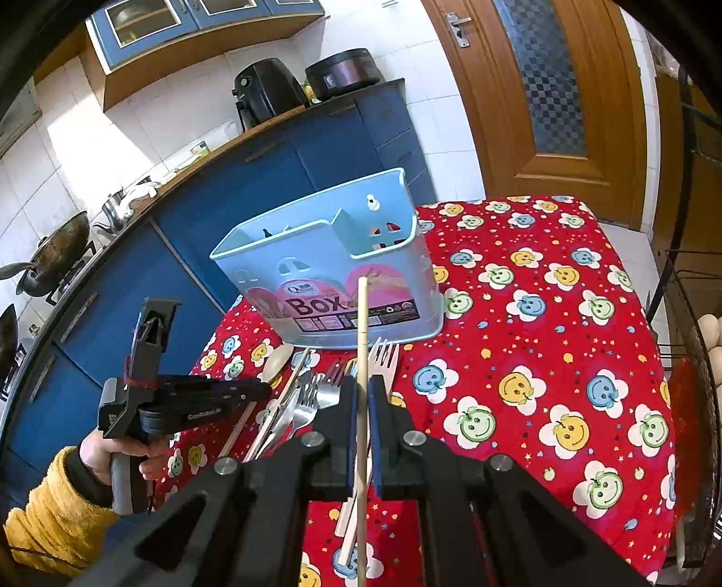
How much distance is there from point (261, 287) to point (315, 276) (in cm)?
6.4

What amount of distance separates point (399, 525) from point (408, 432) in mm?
131

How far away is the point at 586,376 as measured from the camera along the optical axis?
0.533ft

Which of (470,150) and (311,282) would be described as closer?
(311,282)

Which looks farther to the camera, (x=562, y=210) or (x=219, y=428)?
(x=562, y=210)

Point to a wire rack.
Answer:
(696, 343)

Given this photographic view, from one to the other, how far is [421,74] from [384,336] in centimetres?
137.1

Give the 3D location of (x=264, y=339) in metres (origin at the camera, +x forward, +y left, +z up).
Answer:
(0.359, 0.129, -0.060)

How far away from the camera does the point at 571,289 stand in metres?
0.225

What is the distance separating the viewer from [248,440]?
24.7 cm

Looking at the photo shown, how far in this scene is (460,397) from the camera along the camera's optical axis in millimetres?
203

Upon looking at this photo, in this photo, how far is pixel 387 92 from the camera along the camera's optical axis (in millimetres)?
1073

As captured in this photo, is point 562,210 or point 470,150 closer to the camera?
point 562,210

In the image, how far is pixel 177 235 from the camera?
0.576 metres

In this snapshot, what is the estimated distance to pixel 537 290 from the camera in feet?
0.798

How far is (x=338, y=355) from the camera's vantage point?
290mm

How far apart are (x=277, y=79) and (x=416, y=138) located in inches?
30.21

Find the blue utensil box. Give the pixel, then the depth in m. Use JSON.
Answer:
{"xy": [331, 288], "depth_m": 0.229}

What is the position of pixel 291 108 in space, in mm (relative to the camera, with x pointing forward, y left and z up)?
(910, 265, 726)
